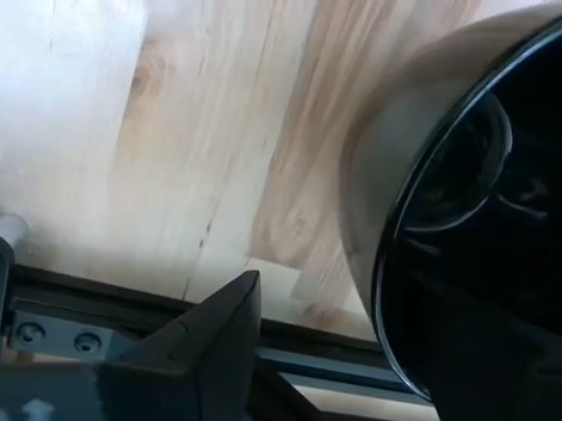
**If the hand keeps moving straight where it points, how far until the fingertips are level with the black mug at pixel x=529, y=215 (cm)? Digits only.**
6.2

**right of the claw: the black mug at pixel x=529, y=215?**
yes

